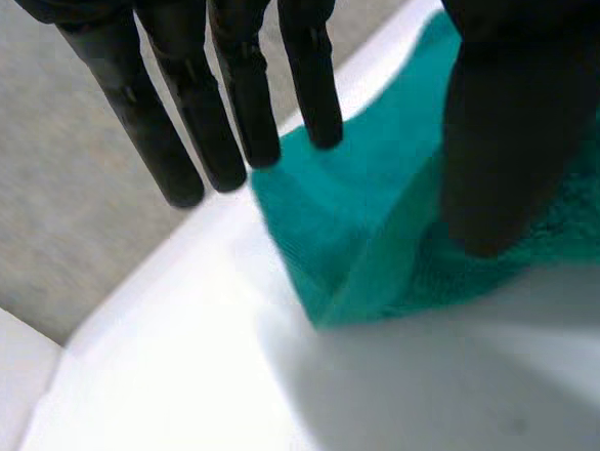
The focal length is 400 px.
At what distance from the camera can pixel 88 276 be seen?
62.3 centimetres

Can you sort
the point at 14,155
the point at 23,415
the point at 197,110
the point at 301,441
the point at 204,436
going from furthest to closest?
the point at 14,155 > the point at 23,415 > the point at 204,436 > the point at 301,441 > the point at 197,110

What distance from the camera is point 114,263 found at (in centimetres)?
63.4

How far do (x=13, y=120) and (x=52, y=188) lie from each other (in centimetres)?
10.2

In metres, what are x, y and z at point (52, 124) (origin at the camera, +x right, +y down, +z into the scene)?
(-0.351, -0.143, 0.568)

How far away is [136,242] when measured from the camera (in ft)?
2.100

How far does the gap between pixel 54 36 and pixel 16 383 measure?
454 mm

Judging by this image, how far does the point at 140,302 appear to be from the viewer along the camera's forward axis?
0.485 meters

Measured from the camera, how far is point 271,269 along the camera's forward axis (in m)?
0.310

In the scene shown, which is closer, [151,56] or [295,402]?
[295,402]

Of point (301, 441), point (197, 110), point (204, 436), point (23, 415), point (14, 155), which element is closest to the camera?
point (197, 110)

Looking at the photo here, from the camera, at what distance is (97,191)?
23.85 inches

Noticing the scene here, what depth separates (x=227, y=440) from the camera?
202 millimetres

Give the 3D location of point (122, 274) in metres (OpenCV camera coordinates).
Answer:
(-0.283, 0.078, 0.641)

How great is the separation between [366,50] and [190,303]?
20.51 inches

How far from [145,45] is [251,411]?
0.563m

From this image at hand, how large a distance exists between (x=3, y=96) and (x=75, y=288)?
0.943 feet

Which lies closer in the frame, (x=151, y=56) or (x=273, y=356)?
(x=273, y=356)

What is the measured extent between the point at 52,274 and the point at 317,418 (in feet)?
1.882

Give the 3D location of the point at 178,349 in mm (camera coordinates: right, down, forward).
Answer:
(-96, 97, 316)

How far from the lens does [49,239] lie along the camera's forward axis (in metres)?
0.593

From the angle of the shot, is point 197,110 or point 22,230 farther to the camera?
point 22,230

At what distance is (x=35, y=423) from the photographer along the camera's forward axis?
422 mm
